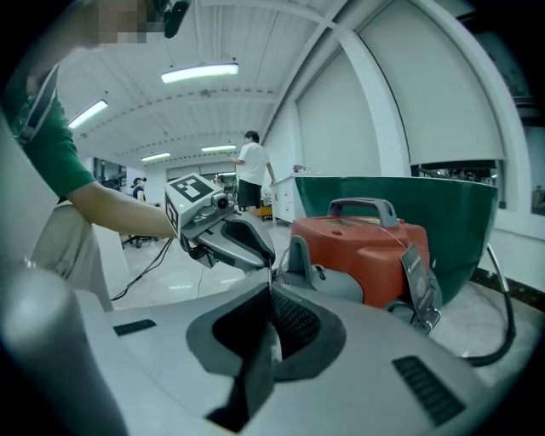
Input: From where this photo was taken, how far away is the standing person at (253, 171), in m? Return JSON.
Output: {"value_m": 1.840}
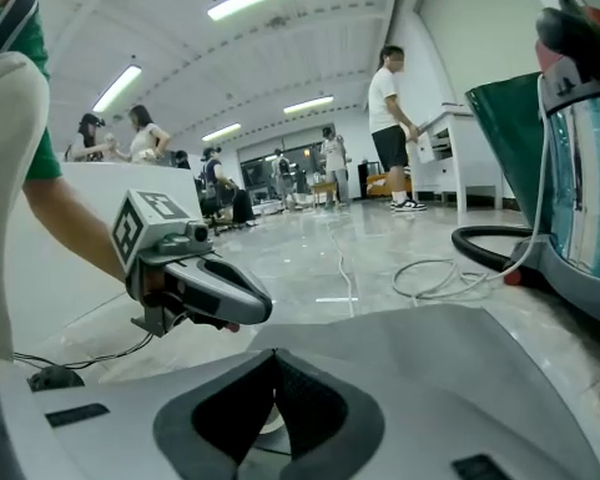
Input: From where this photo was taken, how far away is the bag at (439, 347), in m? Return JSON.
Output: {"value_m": 0.199}
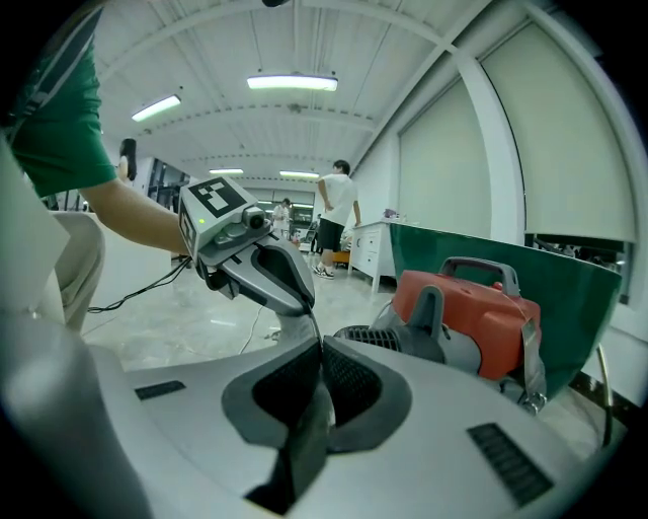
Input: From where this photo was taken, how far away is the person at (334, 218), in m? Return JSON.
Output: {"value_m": 1.879}
